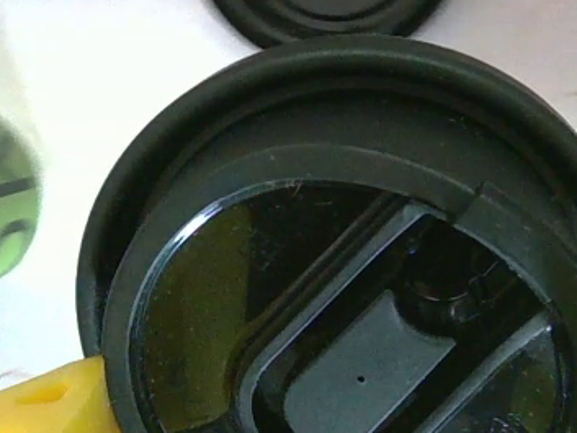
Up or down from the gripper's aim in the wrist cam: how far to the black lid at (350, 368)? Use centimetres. 0.6 up
